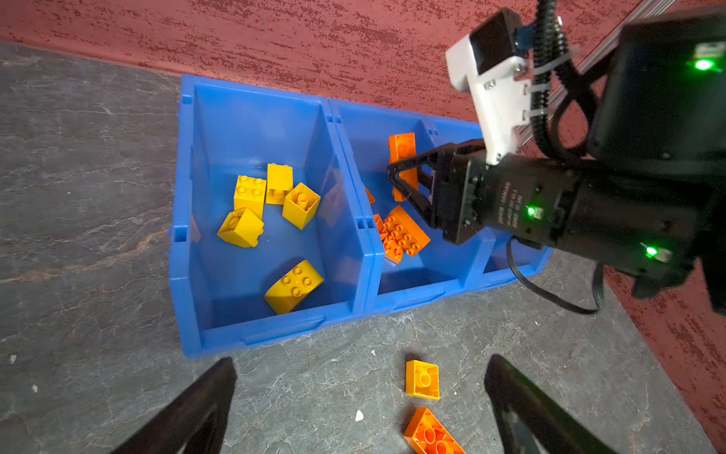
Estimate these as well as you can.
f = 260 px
Question: Which object is farther from the gripper's fingertips in 3D space, the yellow lego at (301,281) or the orange lego at (429,439)?
Answer: orange lego

Question: answer left or right: which way must the yellow brick at (250,186) move to be horizontally centred in the image?
Answer: right

Question: To get to the yellow brick at (250,186), does the orange lego at (429,439) need to travel up or down in the frame?
Answer: up

Question: gripper goes 50 cm forward, fingertips past the yellow brick at (250,186)? (yes/no)
Answer: yes

